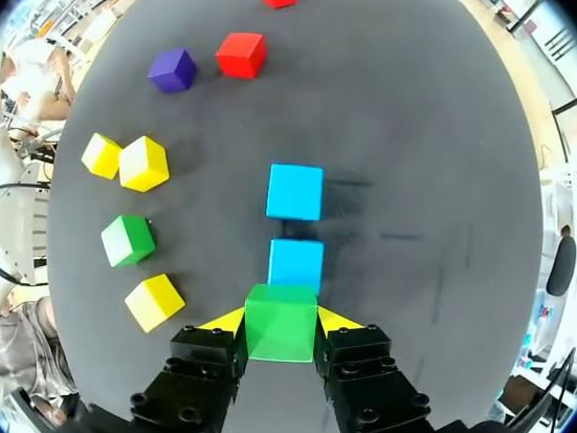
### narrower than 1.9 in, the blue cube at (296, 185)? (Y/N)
Y

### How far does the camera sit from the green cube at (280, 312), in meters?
0.086 m

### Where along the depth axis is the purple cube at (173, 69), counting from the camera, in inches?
5.0 in

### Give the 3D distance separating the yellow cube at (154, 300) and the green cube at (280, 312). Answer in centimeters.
9.5 cm

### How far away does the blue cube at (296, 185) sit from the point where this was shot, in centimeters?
12.1 cm

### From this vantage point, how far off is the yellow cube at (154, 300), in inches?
4.9 in

